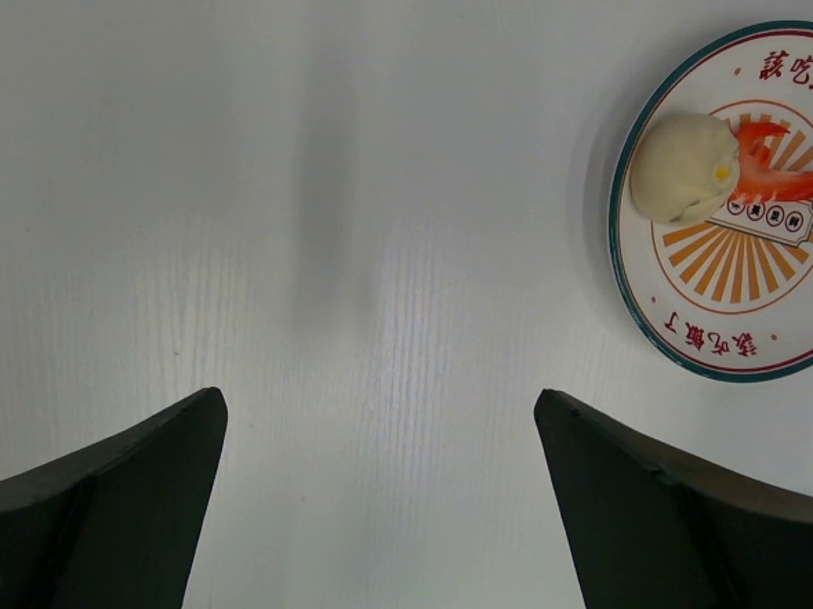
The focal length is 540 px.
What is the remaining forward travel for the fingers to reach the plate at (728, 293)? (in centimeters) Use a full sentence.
The plate at (728, 293) lies ahead of the gripper tips, along the gripper axis, by 15.2 centimeters.
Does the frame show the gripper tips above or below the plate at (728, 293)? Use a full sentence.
The gripper tips appear below the plate at (728, 293) in the frame.
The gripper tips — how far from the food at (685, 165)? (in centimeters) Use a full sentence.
The distance separating the food at (685, 165) from the fingertips is 21.9 centimeters.
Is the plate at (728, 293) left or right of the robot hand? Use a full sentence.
Relative to the gripper, the plate at (728, 293) is on the right.
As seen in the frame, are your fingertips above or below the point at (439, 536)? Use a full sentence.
The fingertips appear above the point at (439, 536) in the frame.
